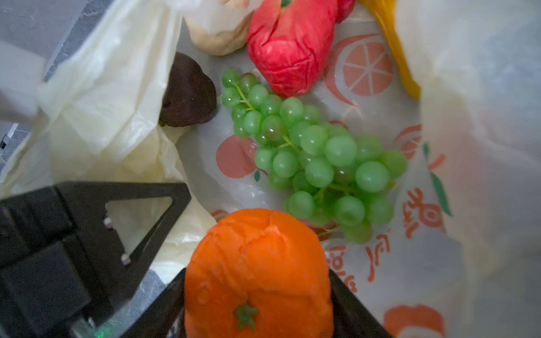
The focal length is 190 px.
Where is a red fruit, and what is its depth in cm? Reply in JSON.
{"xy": [293, 44], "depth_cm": 12.5}
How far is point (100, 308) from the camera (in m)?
0.090
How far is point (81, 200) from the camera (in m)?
0.096
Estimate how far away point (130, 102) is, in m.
0.109
